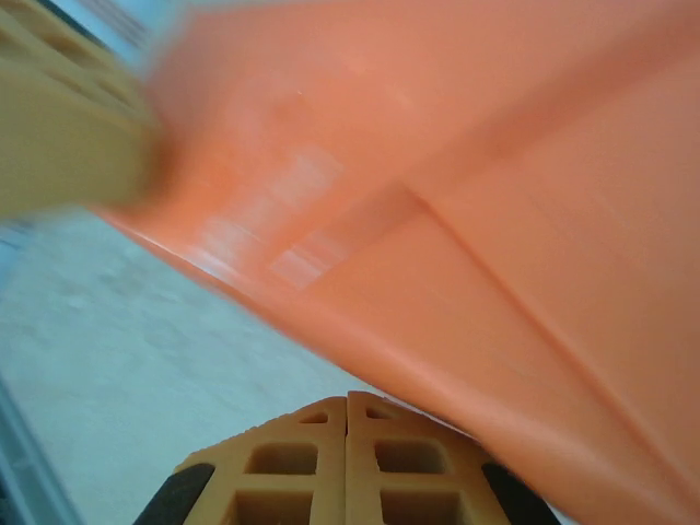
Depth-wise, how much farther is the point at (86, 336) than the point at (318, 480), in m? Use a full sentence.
The point at (86, 336) sits deeper in the scene than the point at (318, 480), by 0.320 m.
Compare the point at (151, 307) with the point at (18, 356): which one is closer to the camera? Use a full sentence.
Between the point at (151, 307) and the point at (18, 356), the one more in the foreground is the point at (151, 307).
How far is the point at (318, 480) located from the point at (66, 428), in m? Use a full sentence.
Taking depth into account, the point at (318, 480) and the point at (66, 428) are 0.380 m apart.
